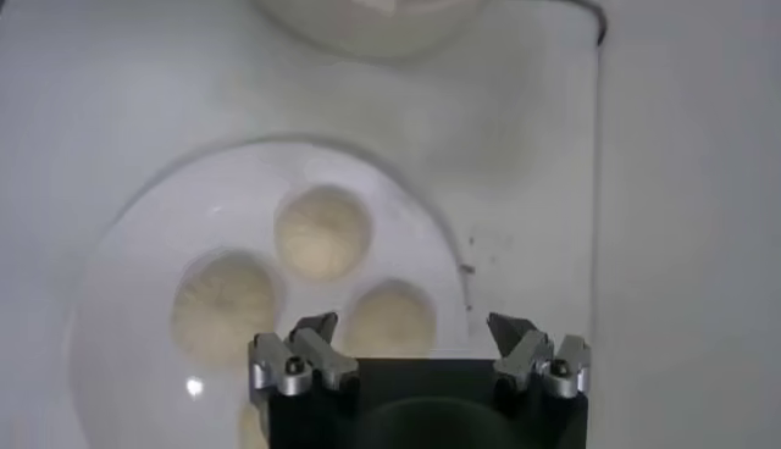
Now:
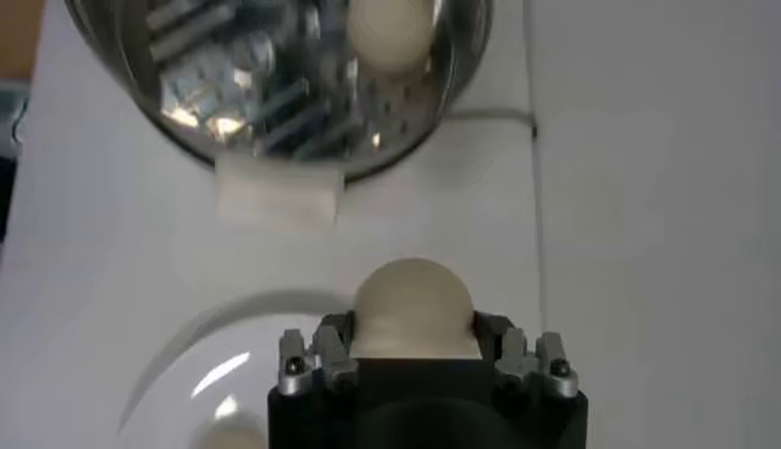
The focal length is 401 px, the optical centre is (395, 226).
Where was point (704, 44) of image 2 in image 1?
out of view
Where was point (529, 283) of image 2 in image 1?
[618, 147]
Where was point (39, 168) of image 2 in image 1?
out of view
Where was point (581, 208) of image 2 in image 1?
[711, 38]
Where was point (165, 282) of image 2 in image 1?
[195, 52]
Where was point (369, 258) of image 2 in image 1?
[437, 77]
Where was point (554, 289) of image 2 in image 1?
[655, 147]
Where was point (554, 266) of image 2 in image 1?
[658, 120]
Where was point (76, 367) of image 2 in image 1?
[77, 125]
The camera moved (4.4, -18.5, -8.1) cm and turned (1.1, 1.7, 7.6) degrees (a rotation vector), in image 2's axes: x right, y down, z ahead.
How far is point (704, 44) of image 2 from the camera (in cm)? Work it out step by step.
Same point in image 1: out of view, so can't triangulate
Depth: about 39.3 cm
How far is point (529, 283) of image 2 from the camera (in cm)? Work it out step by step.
Same point in image 1: (618, 147)
Lens distortion: small
With the camera's turn undone = (618, 147) rotated by (-1.1, -1.7, -7.6) degrees = (590, 129)
Parallax in y = 129 - 283 = -154 px
Pixels from centre = 129 - 226 = -97 px
Depth = (focal length * move down - pixels from centre * move ahead) / parallax = (401 * (-18.5) - (-97) * (-8.1)) / (-154) = (-7418.5 - 785.7) / (-154) = -8204.2 / (-154) = 53.3 cm
